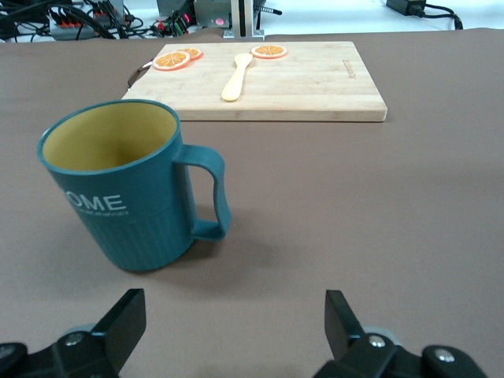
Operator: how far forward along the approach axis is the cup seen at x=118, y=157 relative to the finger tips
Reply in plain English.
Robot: Looks like 80 mm.
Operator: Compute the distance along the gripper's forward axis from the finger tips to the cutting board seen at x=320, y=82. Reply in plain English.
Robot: 261 mm.
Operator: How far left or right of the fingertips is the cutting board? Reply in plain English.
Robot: Estimate: 99 mm to the right.
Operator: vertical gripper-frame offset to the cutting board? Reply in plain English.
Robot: Roughly 187 mm up.
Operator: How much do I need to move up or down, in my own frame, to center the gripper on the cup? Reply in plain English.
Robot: Jog 82 mm up.
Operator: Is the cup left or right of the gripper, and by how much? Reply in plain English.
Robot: From here, 95 mm to the left.
